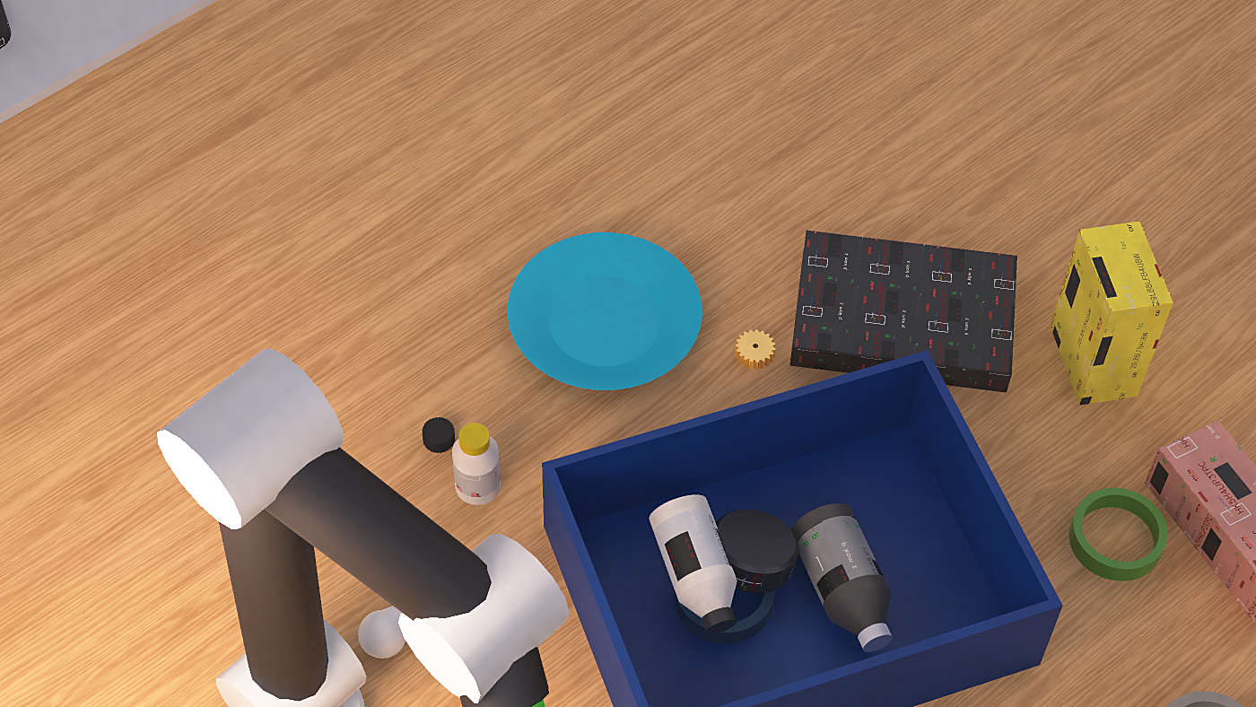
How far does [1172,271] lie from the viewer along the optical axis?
7.668 feet

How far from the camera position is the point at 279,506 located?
1559mm

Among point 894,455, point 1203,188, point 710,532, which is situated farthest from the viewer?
point 1203,188

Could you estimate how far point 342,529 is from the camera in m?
1.575

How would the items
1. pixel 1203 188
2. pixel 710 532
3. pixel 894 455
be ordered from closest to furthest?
pixel 710 532, pixel 894 455, pixel 1203 188

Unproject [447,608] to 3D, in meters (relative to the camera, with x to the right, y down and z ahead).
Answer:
(-0.137, 0.193, 1.630)

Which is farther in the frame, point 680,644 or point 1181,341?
point 1181,341

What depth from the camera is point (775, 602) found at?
6.872 feet

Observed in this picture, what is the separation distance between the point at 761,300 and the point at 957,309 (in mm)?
208

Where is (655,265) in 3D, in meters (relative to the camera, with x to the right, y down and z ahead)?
(0.029, -0.095, 2.309)

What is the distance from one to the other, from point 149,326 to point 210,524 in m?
0.257

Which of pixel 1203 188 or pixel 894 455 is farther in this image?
pixel 1203 188

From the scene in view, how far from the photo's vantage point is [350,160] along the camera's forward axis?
7.895 feet

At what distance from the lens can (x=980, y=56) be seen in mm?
2512

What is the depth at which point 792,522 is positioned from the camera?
7.041 ft

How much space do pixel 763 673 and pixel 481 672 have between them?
0.485 metres

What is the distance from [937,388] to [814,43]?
58.2 cm

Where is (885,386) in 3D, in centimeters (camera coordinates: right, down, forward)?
(25.4, 3.2, 213.4)

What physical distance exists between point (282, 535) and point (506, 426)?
0.601 m

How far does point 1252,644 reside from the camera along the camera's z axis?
2.081 metres

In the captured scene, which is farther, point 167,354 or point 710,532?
point 167,354

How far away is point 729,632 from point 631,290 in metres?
0.430

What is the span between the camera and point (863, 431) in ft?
7.194
